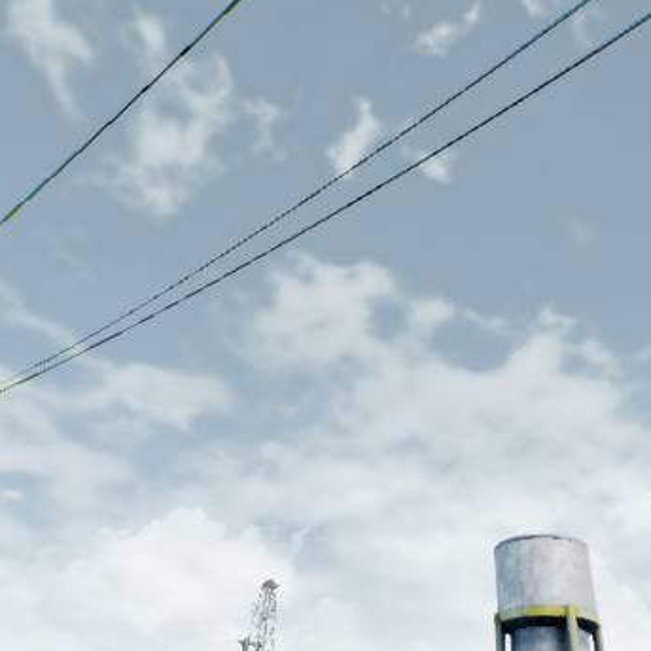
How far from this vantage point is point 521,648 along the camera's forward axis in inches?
891

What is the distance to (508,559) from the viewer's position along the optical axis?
2463cm

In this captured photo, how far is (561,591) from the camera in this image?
22731 mm

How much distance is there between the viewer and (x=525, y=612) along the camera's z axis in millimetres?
22767

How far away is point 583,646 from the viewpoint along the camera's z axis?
2210 cm

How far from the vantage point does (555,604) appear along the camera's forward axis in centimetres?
2243

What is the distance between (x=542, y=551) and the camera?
2386 centimetres

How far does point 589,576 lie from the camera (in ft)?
77.9

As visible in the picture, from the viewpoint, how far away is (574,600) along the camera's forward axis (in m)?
22.5
